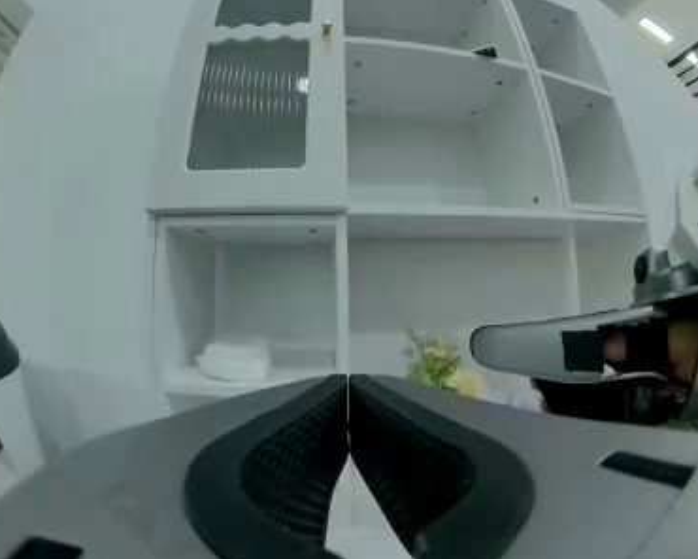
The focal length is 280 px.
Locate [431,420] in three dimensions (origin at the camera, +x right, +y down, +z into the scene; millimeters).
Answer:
(23, 40, 77)

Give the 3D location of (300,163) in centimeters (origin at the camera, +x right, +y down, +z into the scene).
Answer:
(-6.8, -16.3, 37.4)

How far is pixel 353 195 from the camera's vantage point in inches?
25.11

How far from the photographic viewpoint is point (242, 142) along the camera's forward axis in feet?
1.207

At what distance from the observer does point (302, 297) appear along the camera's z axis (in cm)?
61.5

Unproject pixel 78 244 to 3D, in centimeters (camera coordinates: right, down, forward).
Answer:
(-69.6, -6.6, 56.1)

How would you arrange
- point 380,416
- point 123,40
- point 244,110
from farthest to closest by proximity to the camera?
1. point 123,40
2. point 244,110
3. point 380,416

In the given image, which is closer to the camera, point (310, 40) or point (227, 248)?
point (310, 40)

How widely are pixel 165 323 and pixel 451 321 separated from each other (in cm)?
59.1

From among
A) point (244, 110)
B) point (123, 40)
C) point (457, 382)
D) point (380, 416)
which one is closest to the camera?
point (380, 416)

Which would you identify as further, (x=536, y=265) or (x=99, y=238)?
(x=536, y=265)

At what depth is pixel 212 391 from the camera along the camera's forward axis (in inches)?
14.78

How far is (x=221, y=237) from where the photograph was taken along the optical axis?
477 millimetres

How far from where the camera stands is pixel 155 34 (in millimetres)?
566

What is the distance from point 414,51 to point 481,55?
0.143 metres

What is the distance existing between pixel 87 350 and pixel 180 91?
661 mm

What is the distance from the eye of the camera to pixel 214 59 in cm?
36.0

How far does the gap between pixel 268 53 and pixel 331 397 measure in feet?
1.670

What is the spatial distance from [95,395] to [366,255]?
2.553 feet

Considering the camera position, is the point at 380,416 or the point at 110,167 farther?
the point at 110,167

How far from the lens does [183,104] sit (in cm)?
35.2

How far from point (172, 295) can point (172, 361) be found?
0.336ft

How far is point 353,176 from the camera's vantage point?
2.092ft
